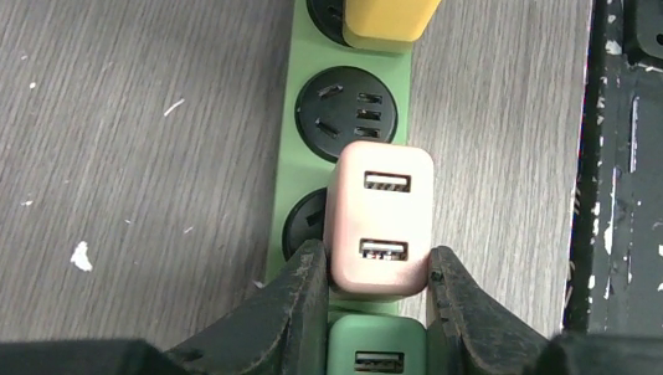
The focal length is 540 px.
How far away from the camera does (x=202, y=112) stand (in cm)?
21.8

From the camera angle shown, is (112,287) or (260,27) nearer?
(112,287)

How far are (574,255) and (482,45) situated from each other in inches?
4.10

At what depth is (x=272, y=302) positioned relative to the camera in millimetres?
101

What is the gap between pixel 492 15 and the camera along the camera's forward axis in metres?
0.247

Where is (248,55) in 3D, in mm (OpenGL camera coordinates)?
(-33, 54, -225)

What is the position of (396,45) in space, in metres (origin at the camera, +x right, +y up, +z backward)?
(0.023, 0.049, -0.185)

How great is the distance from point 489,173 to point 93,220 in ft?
0.520

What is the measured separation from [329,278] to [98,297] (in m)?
0.103

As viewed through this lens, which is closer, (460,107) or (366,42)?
(366,42)

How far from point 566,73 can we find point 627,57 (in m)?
0.037

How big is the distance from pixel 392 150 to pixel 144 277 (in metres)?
0.112

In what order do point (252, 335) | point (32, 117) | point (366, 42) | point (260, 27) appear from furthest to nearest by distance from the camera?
1. point (260, 27)
2. point (32, 117)
3. point (366, 42)
4. point (252, 335)

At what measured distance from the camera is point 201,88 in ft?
0.721

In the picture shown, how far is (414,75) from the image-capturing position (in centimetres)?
23.4

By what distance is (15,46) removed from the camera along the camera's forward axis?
21.3cm

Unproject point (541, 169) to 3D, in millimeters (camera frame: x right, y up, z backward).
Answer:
(95, 8, -234)

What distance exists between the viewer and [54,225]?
0.659ft

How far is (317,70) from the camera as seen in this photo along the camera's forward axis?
191 mm

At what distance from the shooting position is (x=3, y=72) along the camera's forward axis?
0.210m

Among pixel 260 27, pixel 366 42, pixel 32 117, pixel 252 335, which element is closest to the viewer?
pixel 252 335

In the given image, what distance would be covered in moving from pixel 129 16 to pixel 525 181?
17.9cm
